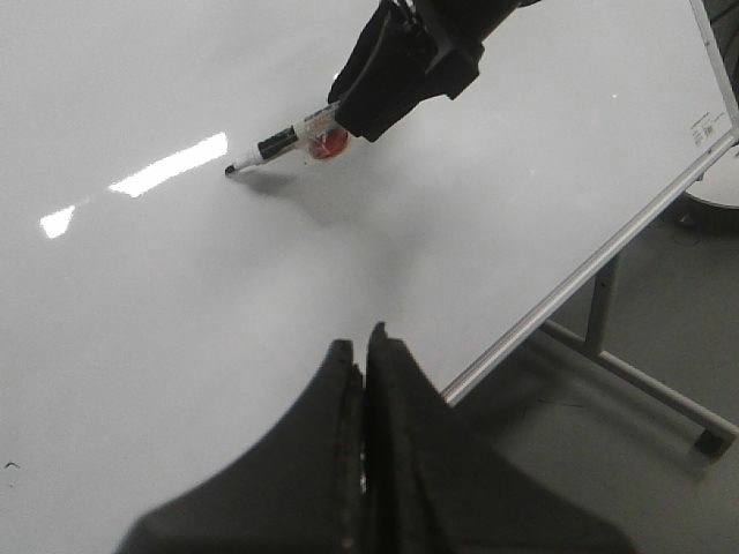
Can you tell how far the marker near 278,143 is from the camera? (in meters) 0.369 m.
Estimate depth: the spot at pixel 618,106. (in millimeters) It's roughly 587 mm from the lens.
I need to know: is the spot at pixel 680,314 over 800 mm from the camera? Yes
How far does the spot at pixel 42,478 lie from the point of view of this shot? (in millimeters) Depth: 329 mm.
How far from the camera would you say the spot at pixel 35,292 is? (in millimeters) It's roughly 331 mm from the lens.
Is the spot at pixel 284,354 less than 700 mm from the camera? Yes
